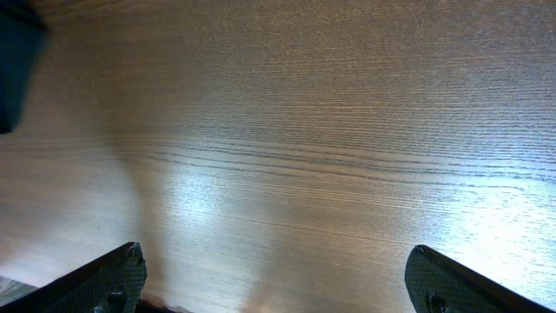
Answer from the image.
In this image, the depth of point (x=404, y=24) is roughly 20.0 cm.
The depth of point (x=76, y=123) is 36.4 cm.
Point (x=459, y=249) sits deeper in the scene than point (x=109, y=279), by 18.9 cm.
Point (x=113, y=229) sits 44.8 cm from the camera.
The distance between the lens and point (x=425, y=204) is 25.5 cm.
